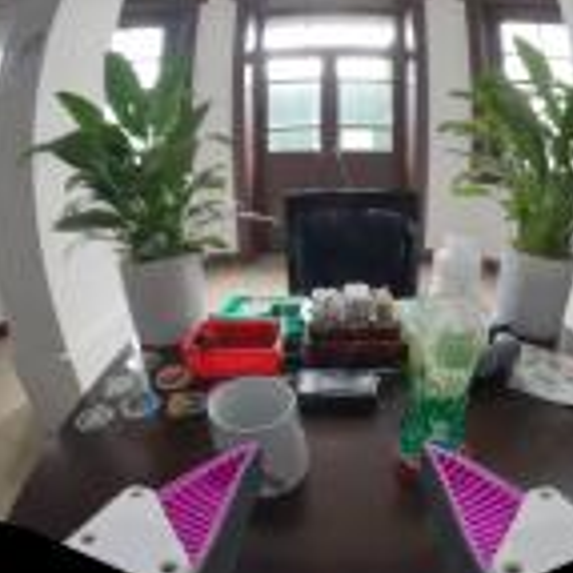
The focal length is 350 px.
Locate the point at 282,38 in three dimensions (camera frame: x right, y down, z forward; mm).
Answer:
(-159, -2680, 3060)

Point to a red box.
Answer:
(234,346)

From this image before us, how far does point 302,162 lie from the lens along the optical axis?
3532 mm

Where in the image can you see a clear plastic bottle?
[442,378]

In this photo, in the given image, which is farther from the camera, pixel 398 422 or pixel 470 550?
pixel 398 422

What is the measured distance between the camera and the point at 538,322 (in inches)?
18.73

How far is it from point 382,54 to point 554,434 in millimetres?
3857

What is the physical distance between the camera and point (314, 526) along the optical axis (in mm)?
254

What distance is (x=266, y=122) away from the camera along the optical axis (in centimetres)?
342.8

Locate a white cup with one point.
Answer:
[258, 430]

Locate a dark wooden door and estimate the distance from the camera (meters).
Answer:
(330, 86), 3.217 meters

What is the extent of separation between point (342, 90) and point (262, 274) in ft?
6.868

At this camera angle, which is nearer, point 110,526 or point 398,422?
point 110,526

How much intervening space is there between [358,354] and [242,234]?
3.103 m

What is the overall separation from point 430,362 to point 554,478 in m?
0.208

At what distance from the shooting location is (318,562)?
21.7cm

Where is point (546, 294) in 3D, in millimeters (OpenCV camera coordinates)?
(421, 6, 457)

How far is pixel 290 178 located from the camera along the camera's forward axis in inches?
141.92

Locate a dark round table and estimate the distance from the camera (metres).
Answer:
(338, 554), 0.223 metres

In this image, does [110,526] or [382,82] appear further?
[382,82]

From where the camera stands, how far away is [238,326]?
20.83 inches

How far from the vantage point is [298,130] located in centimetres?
342.5
